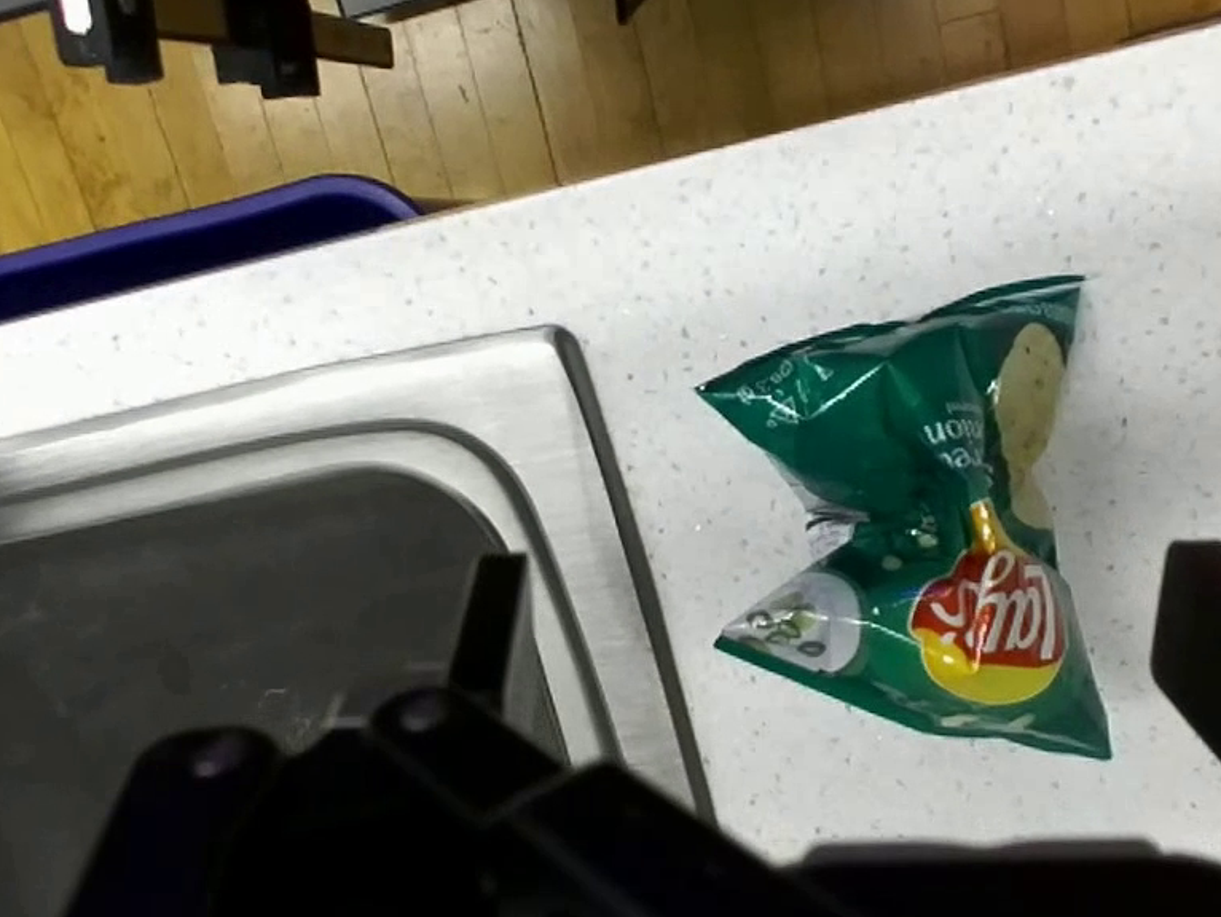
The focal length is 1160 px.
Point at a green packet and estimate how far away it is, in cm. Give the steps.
Location: (895, 410)
Edge pixels: (889, 323), (914, 726)
Size in the image = √((914 − 889)² + (726 − 323)²) = 404 px
True size ≈ 11.2 cm
Distance = focal length × true size / size in the image = 1160 × 11.2 / 404 = 32.2 cm
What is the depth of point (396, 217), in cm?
76.3
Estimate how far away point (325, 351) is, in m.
0.41
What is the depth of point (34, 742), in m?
0.63
